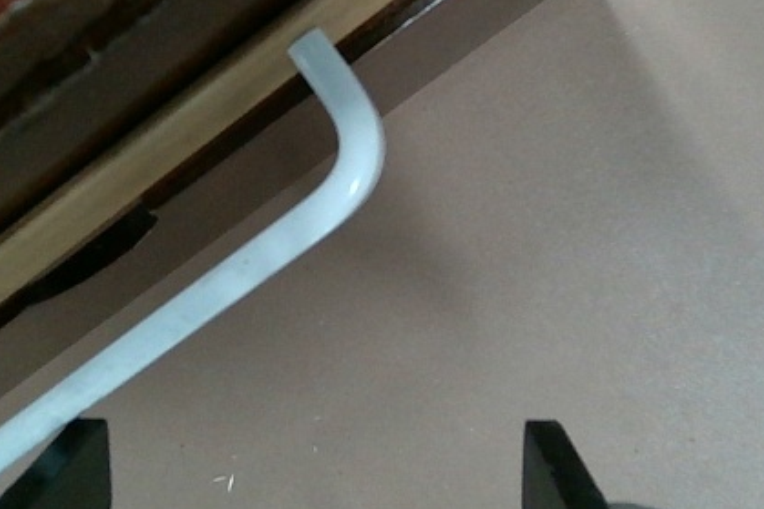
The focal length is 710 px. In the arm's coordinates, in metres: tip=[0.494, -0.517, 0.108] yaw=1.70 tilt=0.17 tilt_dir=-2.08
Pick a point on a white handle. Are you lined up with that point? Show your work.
White handle: at (347, 186)
Where the gripper would land: (375, 349)
Gap right in the image ≈ 0.015 m (measured parallel to the ground, though from here the point appears left of the landing spot)
Gap up in the image ≈ 0.062 m
Image right, in the arm's axes = (cos(yaw), sin(yaw)) = (cos(1.70), sin(1.70)) = (-0.129, 0.992)
Image up, in the arm's axes = (-sin(yaw), cos(yaw)) = (-0.992, -0.129)
Move = gap right * image right + gap up * image up = 0.015 * (-0.129, 0.992) + 0.062 * (-0.992, -0.129) = (-0.063, 0.007) m
Target = tip + move = (0.494, -0.517) + (-0.063, 0.007) = (0.431, -0.510) m
Distance to move = sqrt((-0.063)^2 + 0.007^2) = 0.063 m
Lined up (within 0.02 m)? 0.063 >= 0.02, so no
